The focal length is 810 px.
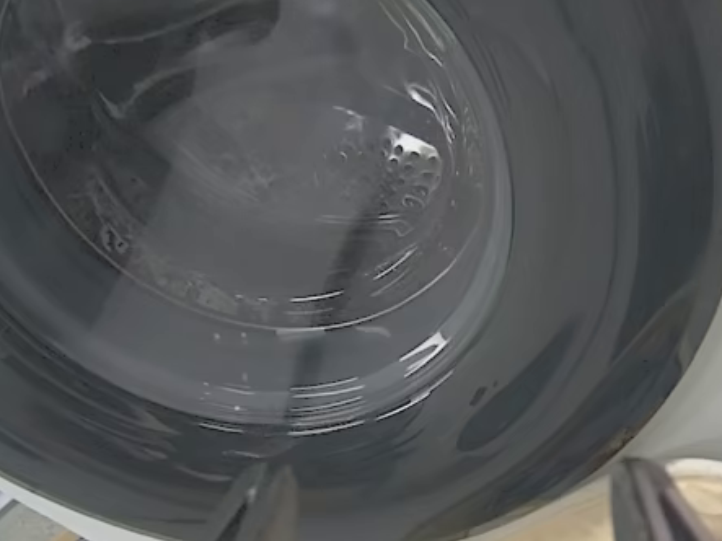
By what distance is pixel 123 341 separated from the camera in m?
0.51

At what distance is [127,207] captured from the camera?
0.47 m

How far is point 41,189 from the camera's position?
1.526 feet

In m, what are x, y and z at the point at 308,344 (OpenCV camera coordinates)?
(-0.031, 0.046, 0.497)

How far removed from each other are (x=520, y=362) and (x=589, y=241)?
83 mm

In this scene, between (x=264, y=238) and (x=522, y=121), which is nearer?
(x=522, y=121)

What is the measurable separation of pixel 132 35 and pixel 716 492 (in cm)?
38.2

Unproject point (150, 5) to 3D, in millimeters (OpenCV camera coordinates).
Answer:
(-95, -120, 396)

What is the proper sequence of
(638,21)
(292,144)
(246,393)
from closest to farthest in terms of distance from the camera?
1. (638,21)
2. (292,144)
3. (246,393)

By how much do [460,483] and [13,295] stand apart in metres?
0.28

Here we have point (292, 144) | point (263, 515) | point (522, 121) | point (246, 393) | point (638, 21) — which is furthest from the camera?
point (246, 393)

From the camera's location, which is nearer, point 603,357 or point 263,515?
point 263,515

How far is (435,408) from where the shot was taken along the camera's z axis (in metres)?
0.45

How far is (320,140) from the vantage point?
0.43 meters

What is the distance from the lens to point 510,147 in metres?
0.36

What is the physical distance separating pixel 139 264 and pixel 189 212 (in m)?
0.05

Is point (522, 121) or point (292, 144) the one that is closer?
point (522, 121)

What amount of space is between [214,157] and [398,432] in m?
0.18

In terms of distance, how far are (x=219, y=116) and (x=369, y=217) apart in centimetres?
9.2

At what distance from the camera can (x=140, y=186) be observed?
0.46 m

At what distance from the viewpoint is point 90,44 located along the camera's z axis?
0.41m

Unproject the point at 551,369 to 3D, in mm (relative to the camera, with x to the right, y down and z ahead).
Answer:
(100, 52, 411)

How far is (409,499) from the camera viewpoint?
18.76 inches
